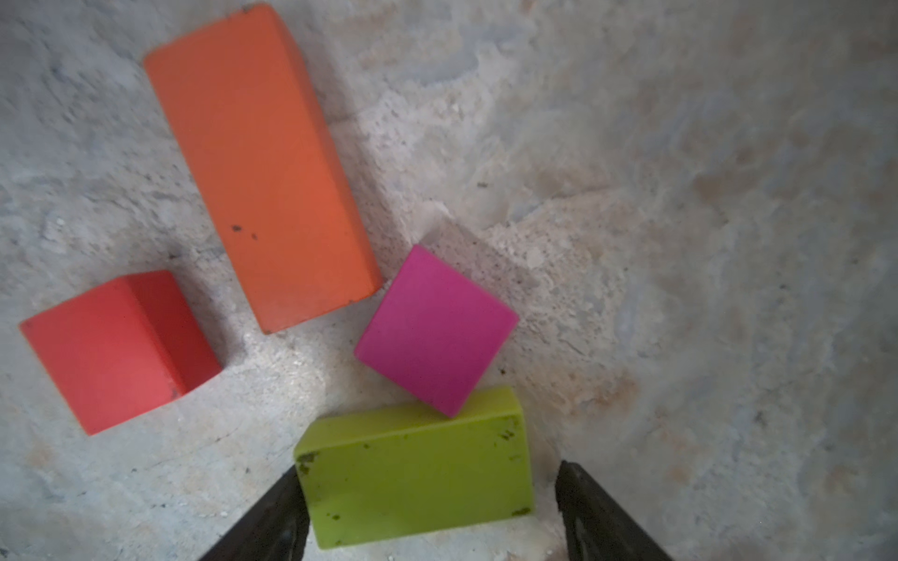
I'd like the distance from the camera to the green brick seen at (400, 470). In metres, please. I'd estimate 0.08m.
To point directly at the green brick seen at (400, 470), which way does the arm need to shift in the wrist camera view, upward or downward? Up.
